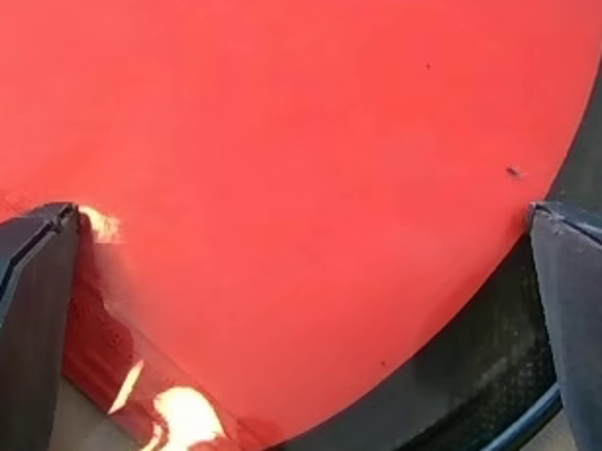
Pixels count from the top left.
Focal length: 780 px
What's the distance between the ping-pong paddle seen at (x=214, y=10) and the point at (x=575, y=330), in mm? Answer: About 81 mm apart.
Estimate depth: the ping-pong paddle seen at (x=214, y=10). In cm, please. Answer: Roughly 14 cm from the viewpoint.
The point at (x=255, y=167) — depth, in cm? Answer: I'd say 13 cm.
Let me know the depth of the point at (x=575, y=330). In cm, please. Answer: Close to 11 cm.
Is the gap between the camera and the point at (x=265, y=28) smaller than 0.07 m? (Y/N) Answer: N
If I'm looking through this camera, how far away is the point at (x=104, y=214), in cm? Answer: The camera is 13 cm from the point at (x=104, y=214).
